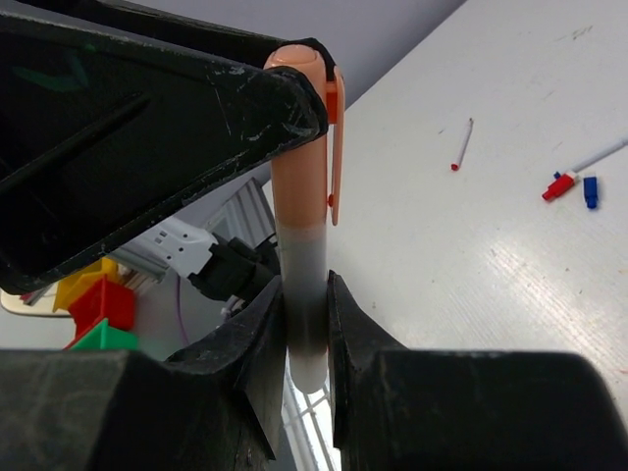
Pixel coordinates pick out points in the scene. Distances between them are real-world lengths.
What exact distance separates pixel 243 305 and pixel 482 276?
1.146ft

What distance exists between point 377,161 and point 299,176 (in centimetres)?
55.4

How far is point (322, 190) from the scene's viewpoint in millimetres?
104

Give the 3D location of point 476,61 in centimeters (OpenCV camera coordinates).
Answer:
(24.5, -27.2, 60.5)

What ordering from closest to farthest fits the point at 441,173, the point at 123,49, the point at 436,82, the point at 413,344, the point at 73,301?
the point at 123,49 < the point at 413,344 < the point at 441,173 < the point at 436,82 < the point at 73,301

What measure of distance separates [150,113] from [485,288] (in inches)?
16.63

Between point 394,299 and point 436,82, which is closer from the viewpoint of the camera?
point 394,299

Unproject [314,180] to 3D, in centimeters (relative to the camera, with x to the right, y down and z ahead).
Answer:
(-0.2, -1.4, 10.0)

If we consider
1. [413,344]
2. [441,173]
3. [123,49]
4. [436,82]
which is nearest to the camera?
[123,49]

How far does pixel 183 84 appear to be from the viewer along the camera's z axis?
0.079m

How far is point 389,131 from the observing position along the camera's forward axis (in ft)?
2.127

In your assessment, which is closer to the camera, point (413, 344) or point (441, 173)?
point (413, 344)

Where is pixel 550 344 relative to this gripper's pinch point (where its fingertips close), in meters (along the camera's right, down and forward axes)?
(0.227, 0.089, 0.219)

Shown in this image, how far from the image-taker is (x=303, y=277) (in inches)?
4.60

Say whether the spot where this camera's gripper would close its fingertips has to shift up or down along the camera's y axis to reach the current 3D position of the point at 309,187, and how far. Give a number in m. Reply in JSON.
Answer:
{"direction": "up", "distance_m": 0.030}

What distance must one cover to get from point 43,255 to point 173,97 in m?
0.053

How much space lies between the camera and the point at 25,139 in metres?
0.086

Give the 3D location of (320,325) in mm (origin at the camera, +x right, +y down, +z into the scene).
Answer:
(0, 30, 128)

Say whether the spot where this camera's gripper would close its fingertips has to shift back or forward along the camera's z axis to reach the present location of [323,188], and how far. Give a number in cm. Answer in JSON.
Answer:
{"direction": "back", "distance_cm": 4.5}

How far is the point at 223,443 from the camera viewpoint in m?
0.060

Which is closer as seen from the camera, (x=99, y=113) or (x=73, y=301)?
(x=99, y=113)

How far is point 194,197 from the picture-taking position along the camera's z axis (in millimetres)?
91

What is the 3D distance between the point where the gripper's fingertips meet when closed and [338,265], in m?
0.432

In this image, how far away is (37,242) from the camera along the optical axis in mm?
95

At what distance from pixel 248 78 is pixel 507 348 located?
1.317ft

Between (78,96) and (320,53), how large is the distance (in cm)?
5.4

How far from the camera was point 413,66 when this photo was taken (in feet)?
2.275
